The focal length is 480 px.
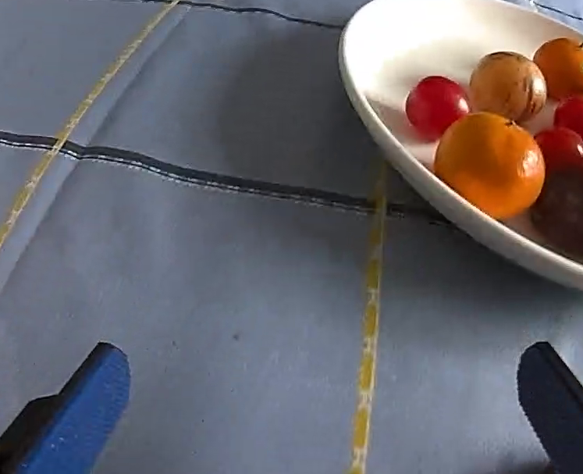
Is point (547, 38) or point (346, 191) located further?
point (547, 38)

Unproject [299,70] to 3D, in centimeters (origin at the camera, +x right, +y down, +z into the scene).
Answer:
(0.4, -9.7, 27.0)

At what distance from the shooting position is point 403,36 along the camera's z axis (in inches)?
10.74

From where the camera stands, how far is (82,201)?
7.71 inches

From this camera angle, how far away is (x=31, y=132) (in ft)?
0.72

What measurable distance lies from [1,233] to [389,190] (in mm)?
175

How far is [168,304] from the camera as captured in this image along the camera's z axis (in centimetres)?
17.1

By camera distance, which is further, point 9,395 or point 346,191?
point 346,191

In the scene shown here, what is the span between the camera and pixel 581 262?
18.2 centimetres

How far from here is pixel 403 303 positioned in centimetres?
18.0

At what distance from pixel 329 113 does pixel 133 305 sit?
14.2 centimetres

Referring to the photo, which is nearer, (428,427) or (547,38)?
(428,427)

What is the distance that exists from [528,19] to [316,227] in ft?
0.83

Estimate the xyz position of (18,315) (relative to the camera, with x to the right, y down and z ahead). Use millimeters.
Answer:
(-104, 31, 160)

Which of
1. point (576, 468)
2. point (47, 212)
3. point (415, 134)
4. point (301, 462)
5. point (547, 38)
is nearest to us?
point (576, 468)

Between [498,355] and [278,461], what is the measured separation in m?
0.09

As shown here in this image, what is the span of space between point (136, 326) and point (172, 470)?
53mm

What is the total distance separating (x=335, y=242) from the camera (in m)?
0.20

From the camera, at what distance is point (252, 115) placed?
0.785 feet

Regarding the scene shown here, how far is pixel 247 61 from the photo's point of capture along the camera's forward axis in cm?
27.2

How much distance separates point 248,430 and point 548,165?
0.579 feet

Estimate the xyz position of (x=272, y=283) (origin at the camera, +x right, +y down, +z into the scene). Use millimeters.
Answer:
(-7, 17, 181)

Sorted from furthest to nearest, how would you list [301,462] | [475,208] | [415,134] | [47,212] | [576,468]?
[415,134]
[47,212]
[475,208]
[301,462]
[576,468]
